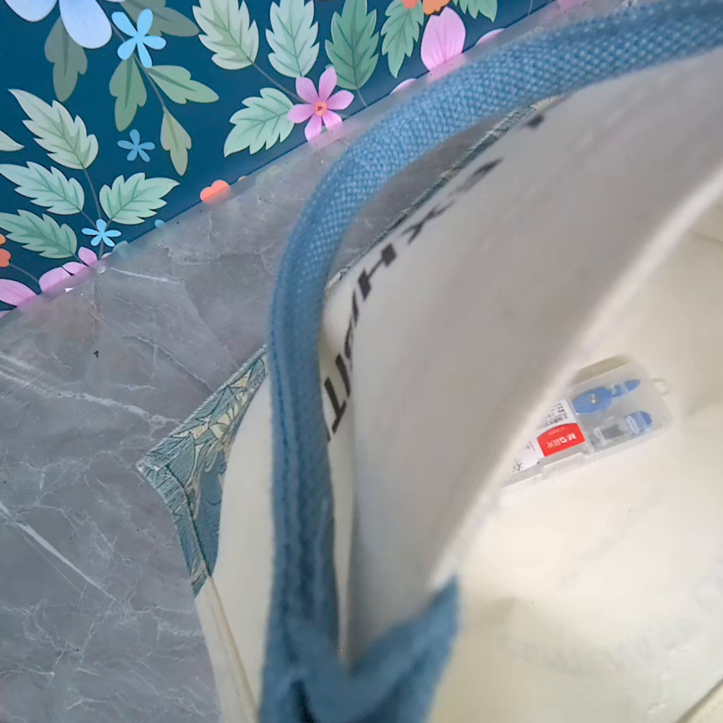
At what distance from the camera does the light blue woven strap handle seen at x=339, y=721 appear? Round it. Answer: 7 cm
